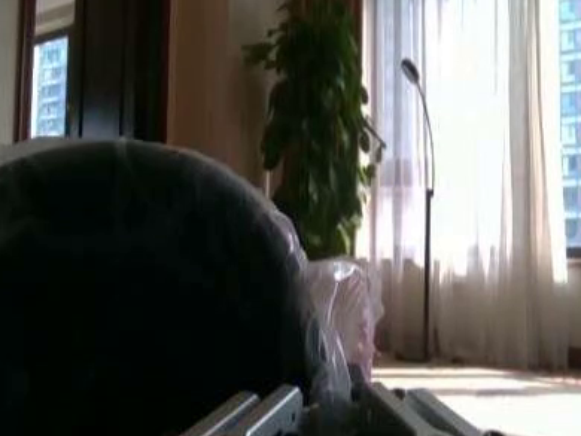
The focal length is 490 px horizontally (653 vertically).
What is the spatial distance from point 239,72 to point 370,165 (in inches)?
34.59

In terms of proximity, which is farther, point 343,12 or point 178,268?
point 343,12

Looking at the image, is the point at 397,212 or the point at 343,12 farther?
the point at 397,212

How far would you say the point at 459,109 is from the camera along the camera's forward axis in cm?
309.1

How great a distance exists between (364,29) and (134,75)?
1577mm

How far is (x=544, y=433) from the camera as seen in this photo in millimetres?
1751

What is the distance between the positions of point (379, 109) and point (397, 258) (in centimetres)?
77.4

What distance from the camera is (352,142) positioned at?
274.9cm

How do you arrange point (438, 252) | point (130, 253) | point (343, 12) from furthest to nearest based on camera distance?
point (438, 252) → point (343, 12) → point (130, 253)

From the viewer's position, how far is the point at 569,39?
117.43 inches

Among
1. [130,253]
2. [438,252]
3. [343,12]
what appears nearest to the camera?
[130,253]

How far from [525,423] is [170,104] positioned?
2199mm

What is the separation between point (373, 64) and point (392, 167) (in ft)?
1.860

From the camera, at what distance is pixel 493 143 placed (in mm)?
2971

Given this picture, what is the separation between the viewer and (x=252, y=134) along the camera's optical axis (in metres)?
2.984

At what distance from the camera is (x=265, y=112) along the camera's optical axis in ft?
10.146

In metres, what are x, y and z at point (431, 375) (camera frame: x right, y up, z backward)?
(0.743, -0.627, -2.568)

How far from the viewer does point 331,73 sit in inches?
105.91

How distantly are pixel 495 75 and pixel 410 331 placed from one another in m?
1.310

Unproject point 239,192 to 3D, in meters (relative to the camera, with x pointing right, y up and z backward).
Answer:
(-0.025, 0.009, -0.232)

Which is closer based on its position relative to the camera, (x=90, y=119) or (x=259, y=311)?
(x=259, y=311)

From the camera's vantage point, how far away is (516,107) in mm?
2927

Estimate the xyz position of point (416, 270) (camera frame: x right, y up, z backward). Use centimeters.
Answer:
(80.7, -25.2, -313.0)
